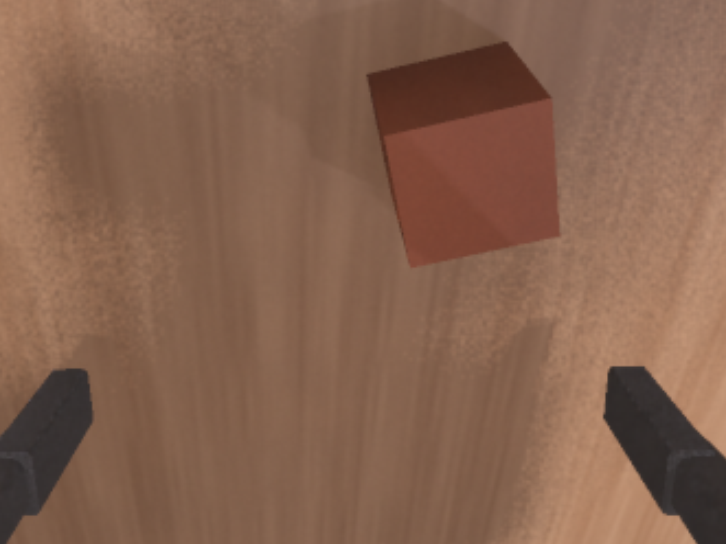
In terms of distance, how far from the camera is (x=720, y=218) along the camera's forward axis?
0.169 m

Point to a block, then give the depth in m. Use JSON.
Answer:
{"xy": [468, 152], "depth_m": 0.121}

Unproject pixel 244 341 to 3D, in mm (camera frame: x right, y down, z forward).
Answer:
(-29, 16, 177)

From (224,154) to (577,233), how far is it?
0.080 metres

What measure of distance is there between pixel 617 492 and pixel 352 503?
0.078 meters

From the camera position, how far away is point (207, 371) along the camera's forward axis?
181 millimetres

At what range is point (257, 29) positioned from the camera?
0.435 feet

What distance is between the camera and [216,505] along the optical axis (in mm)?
212

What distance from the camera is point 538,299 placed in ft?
0.583

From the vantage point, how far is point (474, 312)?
0.585ft

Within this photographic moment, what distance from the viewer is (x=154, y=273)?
162 mm

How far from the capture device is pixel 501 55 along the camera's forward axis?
134 millimetres

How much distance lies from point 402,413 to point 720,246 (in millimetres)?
87

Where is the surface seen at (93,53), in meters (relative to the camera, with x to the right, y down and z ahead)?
(-0.050, -0.040, 0.132)
